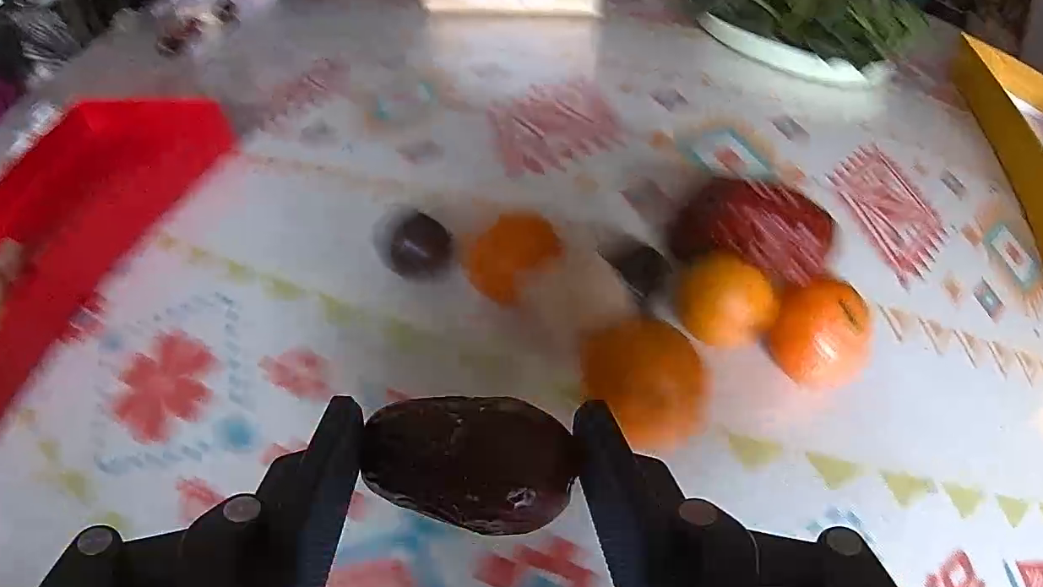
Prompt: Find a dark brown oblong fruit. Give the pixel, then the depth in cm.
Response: (469, 466), 9.5 cm

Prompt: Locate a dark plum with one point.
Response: (420, 241)

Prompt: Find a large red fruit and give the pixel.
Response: (756, 229)

